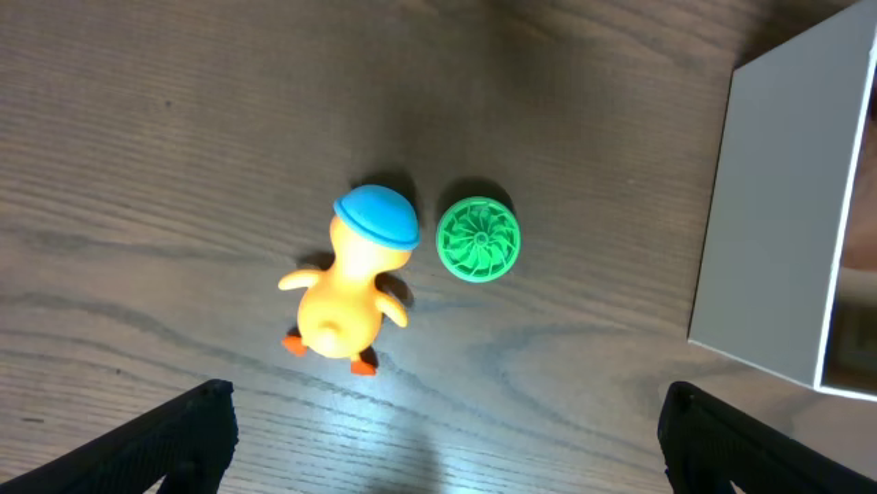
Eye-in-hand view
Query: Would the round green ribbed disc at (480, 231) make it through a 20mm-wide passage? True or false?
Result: False.
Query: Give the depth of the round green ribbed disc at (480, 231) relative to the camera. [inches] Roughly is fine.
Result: ~11in.
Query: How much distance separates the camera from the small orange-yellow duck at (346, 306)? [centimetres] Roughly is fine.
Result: ~25cm.
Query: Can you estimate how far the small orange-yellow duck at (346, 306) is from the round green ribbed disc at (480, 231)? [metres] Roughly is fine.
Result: ~0.09m.
